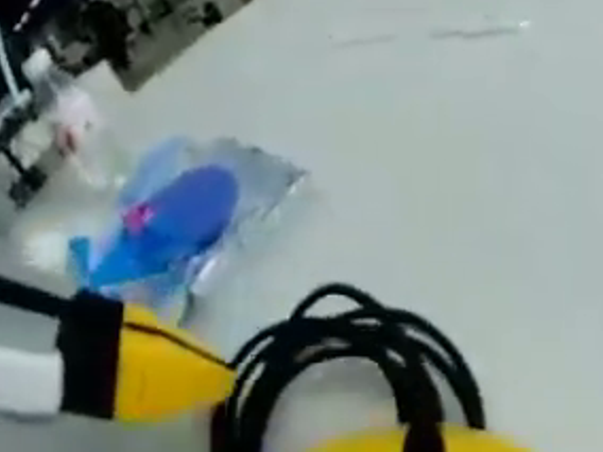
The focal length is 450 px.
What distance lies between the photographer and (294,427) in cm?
17.1

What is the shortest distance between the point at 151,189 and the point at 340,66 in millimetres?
211

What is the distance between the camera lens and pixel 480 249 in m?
0.187

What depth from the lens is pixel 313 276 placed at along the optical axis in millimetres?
227

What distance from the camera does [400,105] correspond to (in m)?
0.310

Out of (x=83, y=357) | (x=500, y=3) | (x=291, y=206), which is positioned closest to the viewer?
(x=83, y=357)

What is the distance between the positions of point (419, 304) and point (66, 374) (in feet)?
0.461

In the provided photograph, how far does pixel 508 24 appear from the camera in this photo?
1.093 ft

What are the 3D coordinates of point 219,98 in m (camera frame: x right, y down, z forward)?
(-0.104, -0.151, 0.519)

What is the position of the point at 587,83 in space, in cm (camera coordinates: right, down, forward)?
(17.8, -9.5, 23.2)

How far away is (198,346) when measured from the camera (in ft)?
0.521

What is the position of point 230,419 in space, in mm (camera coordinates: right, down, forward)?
(-33, 79, 174)

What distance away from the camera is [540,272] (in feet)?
0.534

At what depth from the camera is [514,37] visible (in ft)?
1.035

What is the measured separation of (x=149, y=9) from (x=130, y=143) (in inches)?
226.25

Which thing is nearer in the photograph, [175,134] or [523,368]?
[523,368]

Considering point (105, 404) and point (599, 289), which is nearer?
point (105, 404)

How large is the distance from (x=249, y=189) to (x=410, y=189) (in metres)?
0.111

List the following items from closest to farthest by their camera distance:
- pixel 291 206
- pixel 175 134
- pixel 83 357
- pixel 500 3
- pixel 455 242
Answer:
1. pixel 83 357
2. pixel 455 242
3. pixel 291 206
4. pixel 500 3
5. pixel 175 134

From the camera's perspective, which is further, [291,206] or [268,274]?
[291,206]

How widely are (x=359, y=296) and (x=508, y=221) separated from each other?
0.078 m

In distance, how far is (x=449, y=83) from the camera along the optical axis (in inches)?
11.91
